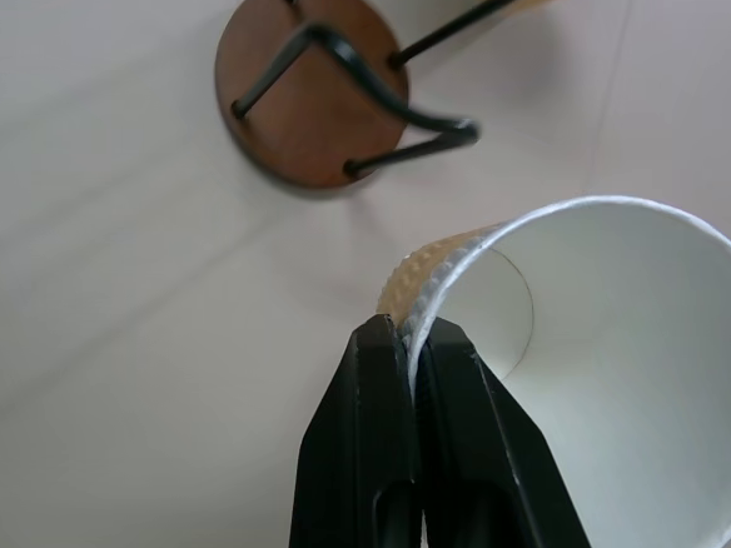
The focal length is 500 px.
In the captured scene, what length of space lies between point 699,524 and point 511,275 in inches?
2.97

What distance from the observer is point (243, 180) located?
24.7 cm

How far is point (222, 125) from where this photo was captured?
23.9 cm

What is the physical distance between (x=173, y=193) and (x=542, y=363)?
0.18 meters

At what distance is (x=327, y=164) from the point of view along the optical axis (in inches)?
10.18

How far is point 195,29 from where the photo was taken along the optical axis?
0.23 meters

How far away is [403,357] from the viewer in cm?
7.5

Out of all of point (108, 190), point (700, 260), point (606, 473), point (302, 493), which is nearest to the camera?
point (302, 493)

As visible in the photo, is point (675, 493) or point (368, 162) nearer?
point (675, 493)

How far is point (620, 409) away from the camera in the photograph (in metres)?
0.12

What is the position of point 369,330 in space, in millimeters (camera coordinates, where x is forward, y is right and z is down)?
(79, 1, 9)

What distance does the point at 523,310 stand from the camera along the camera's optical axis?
0.492ft

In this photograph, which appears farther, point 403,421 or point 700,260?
point 700,260

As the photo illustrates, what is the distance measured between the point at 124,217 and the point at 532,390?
189 mm

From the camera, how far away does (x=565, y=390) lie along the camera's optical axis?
136 mm

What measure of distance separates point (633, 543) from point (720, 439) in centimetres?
2.5

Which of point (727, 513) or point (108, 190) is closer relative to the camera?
point (727, 513)

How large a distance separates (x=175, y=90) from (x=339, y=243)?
114 millimetres

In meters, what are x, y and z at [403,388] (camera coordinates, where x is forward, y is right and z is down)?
(0.068, 0.005, 0.016)

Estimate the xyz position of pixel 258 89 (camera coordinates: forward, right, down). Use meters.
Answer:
(0.204, -0.045, -0.078)

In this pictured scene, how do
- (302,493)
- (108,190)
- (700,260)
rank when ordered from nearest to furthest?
1. (302,493)
2. (700,260)
3. (108,190)

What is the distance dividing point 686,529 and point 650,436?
2.1 cm

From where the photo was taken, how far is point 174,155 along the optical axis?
9.05 inches
